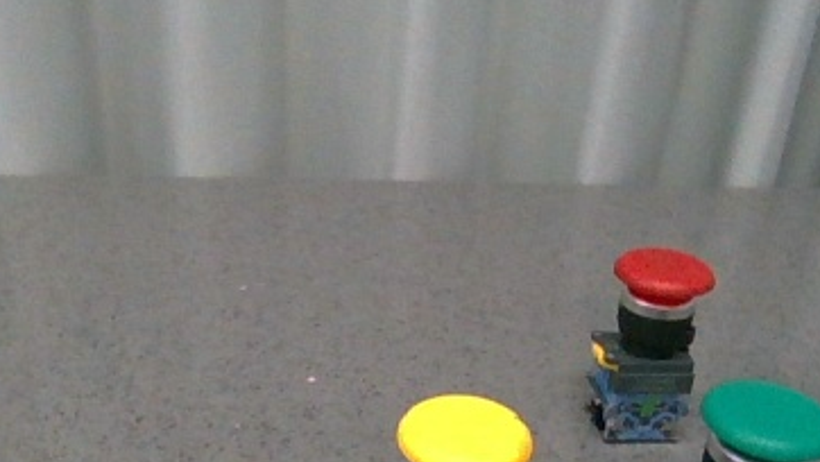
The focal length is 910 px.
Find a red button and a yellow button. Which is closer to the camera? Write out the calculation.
Red button: pixel (660, 277), depth: about 35.0 cm
Yellow button: pixel (458, 440), depth: about 25.7 cm
Comparison: 25.7 < 35.0
Closer: yellow button
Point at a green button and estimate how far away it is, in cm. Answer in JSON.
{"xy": [771, 424], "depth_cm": 26.1}
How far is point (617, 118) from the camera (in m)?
0.652
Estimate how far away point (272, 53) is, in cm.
65.4
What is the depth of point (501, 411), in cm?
26.8
